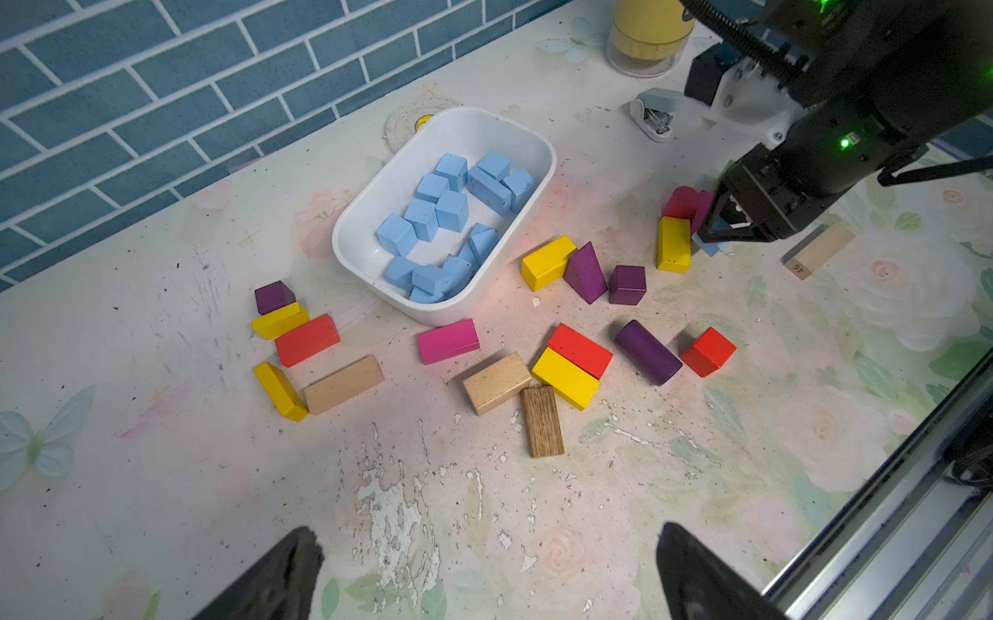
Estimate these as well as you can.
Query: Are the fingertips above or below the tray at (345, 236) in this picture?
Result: below
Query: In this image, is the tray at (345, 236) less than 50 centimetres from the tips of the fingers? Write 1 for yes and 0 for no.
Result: 1
